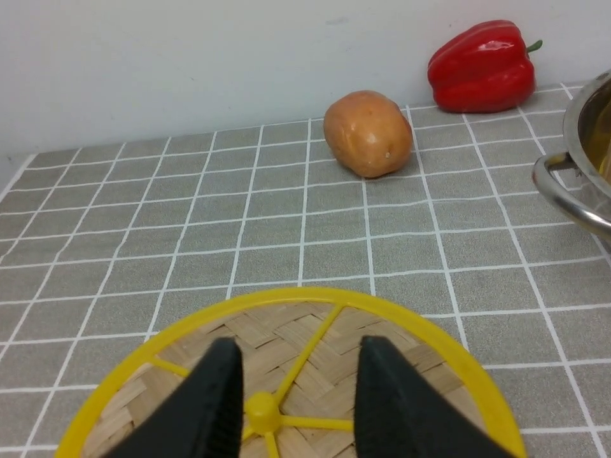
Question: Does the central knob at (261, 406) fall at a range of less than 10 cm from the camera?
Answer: No

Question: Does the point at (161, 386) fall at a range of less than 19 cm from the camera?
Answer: No

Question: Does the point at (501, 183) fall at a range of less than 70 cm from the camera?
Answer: Yes

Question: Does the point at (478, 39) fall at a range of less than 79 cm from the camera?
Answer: Yes

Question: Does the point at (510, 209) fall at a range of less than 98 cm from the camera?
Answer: Yes

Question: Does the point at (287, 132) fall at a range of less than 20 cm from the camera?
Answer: No

